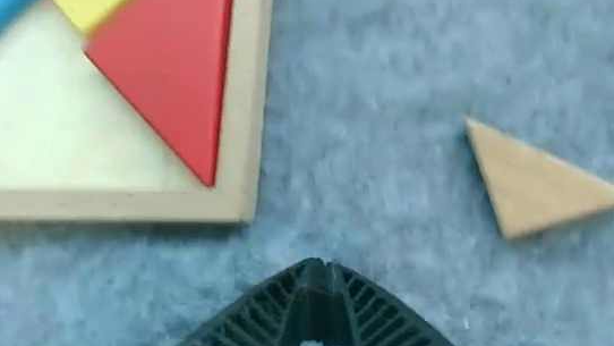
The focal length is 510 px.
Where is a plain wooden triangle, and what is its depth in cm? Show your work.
Pixel: (540, 185)
Edges: (518, 237), (554, 157)
Span in pixels = sqrt((554 - 518)**2 + (237 - 157)**2) = 88 px
Real span ~ 2.2 cm
Depth = focal length * real span / span in pixels = 510 * 2.2 / 88 = 12.8 cm
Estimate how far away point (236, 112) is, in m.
0.152
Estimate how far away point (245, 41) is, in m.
0.156
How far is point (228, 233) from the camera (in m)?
0.149
